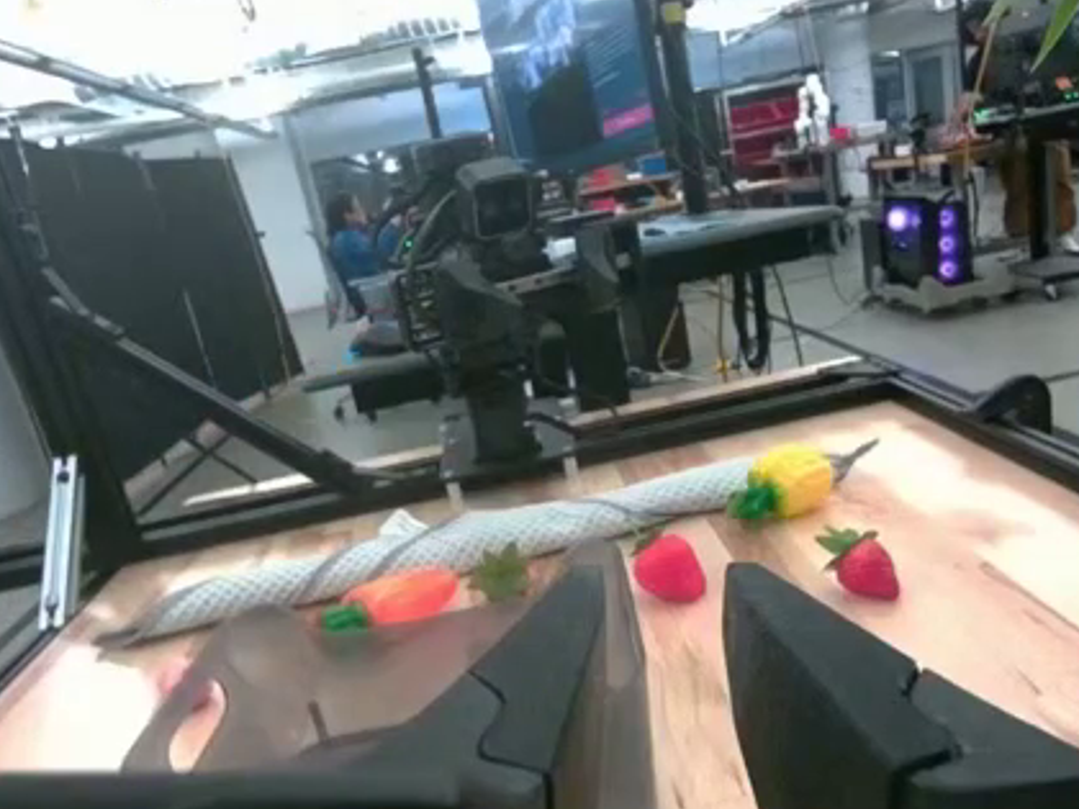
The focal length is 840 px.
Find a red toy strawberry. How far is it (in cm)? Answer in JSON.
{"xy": [859, 563], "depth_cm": 46.0}
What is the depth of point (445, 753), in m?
0.060
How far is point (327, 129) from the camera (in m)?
4.824
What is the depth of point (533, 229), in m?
0.604
